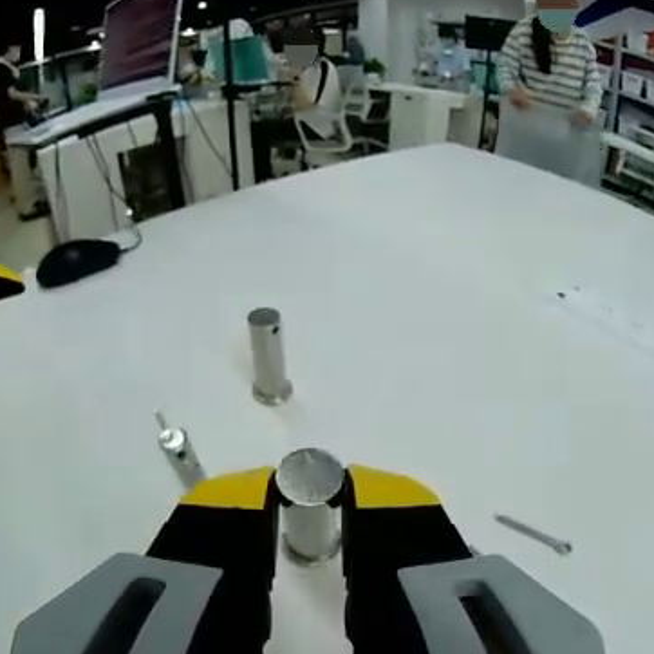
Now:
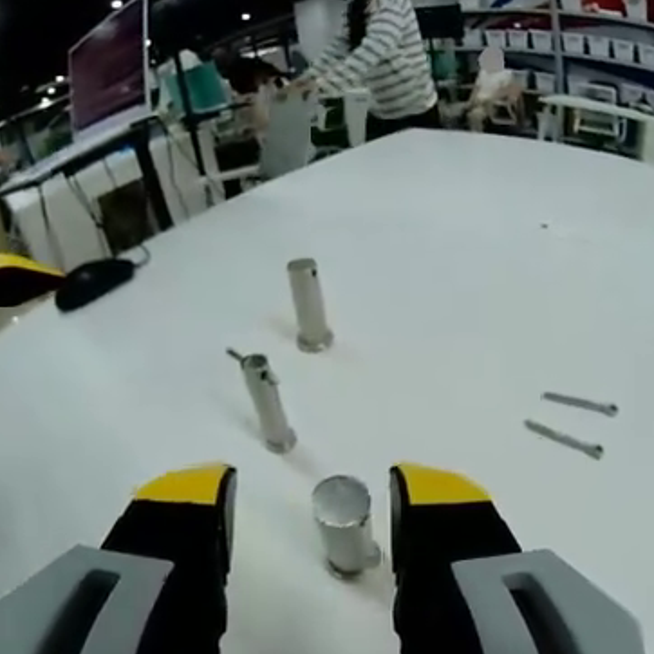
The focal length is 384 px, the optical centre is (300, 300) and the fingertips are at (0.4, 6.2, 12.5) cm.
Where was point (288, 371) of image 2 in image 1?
[236, 424]
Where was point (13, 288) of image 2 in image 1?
out of view
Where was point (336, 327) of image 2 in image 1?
[295, 381]
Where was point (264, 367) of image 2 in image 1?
[183, 447]
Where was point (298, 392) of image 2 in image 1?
[243, 447]
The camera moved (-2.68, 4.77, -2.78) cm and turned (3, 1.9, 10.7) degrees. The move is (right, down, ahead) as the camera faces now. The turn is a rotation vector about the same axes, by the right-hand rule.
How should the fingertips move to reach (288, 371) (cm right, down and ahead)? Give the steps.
Same point in image 1: (236, 424)
Lens distortion: small
Corrected for the turn = (236, 424) rotated by (-3, -1.9, -10.7) degrees = (248, 458)
Shift in y = 458 − 371 = 87 px
Pixels from centre = 458 − 300 = 158 px
Depth = (focal length × move down − pixels from centre × move ahead) ÷ shift = (384 × 4.77 − 158 × (-2.78)) ÷ 87 = (1831.68 − (-439.24)) ÷ 87 = 2270.92 ÷ 87 = 26.1 cm
Right of the camera = (x − centre x) × depth ÷ focal length = (288 − 300) × 26.1 ÷ 384 = -0.8 cm
Down from the camera = (y − centre y) × depth ÷ focal length = (371 − 300) × 26.1 ÷ 384 = 4.8 cm
From the fingertips = (right, down, depth) − fingertips = (-0.8, 4.8, 26.1) − (0.4, 6.2, 12.5) = (-1.2, -1.4, 13.6) cm
Between the fingers? no
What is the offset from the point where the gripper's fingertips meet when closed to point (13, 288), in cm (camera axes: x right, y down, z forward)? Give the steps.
Same point in image 1: out of view, so can't triangulate
Depth by eye ≈ 16.4 cm
Right of the camera ≈ -15.4 cm
Down from the camera ≈ -0.7 cm
From the fingertips = (right, down, depth) − fingertips = (-15.4, -0.7, 16.4) − (0.4, 6.2, 12.5) = (-15.8, -6.9, 3.9) cm
Between the fingers? no
